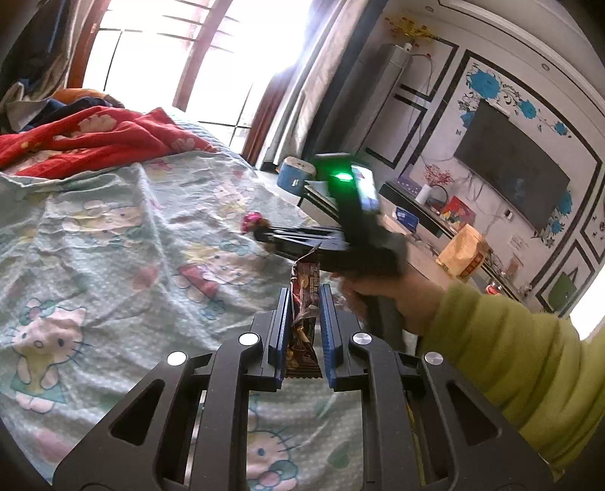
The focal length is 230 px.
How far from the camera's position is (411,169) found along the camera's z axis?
220.7 centimetres

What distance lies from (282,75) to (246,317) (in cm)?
207.1

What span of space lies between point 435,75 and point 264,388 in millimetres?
2893

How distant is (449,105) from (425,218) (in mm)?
1304

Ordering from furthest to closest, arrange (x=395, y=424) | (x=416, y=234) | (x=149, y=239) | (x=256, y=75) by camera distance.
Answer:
(x=256, y=75), (x=416, y=234), (x=149, y=239), (x=395, y=424)

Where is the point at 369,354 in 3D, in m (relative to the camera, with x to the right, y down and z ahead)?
(0.021, 0.037, 0.067)

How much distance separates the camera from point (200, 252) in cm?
26.2

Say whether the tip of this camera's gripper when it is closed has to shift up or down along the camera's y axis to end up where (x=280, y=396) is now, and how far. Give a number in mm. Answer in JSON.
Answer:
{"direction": "down", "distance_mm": 100}

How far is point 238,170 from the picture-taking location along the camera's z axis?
0.471 meters

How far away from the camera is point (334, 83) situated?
1740 mm

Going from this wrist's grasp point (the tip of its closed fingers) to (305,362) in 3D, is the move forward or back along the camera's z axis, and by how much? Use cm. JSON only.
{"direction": "back", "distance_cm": 3.6}

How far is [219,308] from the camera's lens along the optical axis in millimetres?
214

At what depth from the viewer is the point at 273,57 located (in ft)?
4.920

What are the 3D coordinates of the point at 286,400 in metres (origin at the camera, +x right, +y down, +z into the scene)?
(-0.015, 0.138, 0.167)

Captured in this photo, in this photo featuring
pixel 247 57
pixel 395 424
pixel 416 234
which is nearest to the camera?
pixel 395 424

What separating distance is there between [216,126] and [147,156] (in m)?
1.597

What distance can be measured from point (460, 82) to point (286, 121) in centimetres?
194.4

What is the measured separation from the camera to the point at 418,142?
2.105m

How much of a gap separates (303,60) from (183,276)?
81.84 inches

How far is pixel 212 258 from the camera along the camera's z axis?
266 millimetres

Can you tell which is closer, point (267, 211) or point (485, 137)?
point (267, 211)

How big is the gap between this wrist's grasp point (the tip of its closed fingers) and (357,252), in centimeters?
8.0

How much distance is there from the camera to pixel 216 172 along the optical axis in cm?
42.6

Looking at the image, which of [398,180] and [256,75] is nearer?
[256,75]

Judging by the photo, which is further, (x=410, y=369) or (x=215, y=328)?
(x=215, y=328)

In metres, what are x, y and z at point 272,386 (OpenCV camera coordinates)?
(-0.010, 0.047, 0.063)

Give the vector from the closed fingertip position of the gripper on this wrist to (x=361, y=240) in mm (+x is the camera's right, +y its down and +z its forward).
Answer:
(49, -35, 61)
